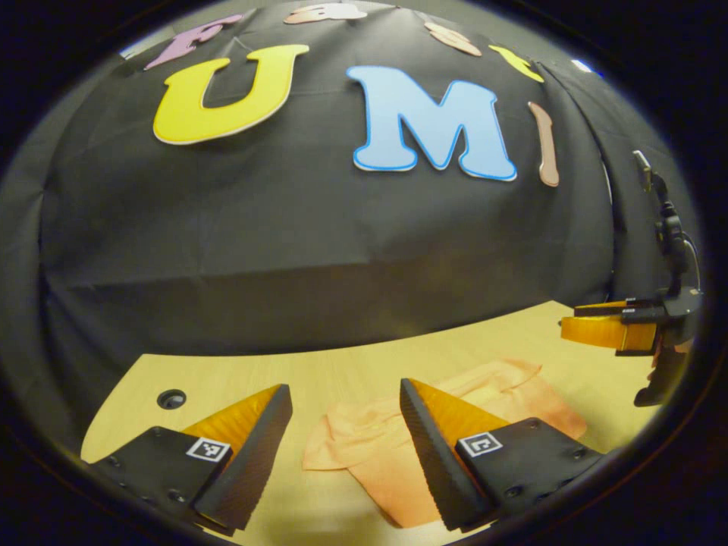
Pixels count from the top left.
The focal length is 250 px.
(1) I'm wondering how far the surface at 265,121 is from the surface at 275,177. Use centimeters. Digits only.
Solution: 13.3
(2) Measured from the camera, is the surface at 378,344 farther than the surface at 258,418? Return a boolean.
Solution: true
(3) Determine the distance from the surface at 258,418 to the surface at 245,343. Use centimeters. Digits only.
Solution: 38.6
